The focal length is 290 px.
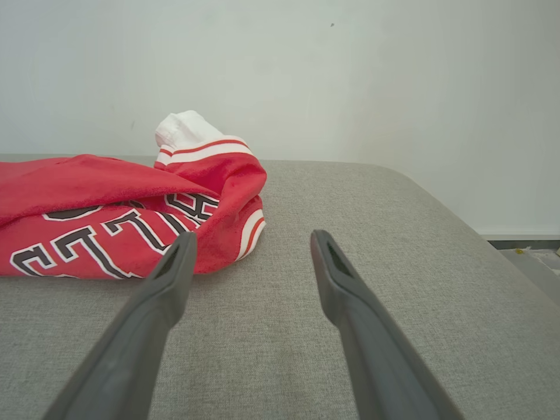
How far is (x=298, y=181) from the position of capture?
0.402 metres

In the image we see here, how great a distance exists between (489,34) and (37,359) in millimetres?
878

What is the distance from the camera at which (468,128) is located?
0.716 metres

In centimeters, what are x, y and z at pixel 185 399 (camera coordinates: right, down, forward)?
(-5.4, 10.9, 15.2)

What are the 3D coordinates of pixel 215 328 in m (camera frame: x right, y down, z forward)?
(-0.045, 0.082, 0.190)

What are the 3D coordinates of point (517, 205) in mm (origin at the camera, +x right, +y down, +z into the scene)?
(700, -14, 863)

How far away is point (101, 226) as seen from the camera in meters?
0.189

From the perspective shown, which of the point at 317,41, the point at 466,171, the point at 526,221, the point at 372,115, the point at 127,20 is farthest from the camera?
the point at 526,221

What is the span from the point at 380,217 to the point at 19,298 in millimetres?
350

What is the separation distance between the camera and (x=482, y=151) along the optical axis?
754mm

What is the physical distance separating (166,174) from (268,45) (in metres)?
0.438

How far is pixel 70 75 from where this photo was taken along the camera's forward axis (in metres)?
0.523

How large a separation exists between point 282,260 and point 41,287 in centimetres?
18.8

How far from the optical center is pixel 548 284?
0.826 m

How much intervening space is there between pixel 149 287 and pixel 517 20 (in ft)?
2.843

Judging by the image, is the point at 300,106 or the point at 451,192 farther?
the point at 451,192

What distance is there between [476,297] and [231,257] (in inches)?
8.65

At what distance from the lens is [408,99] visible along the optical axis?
0.660m

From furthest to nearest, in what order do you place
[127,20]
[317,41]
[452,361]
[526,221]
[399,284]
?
[526,221] > [317,41] > [127,20] > [399,284] > [452,361]

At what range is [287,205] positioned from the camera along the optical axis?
13.14 inches

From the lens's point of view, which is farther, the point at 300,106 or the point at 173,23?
the point at 300,106

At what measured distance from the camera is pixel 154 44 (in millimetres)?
527
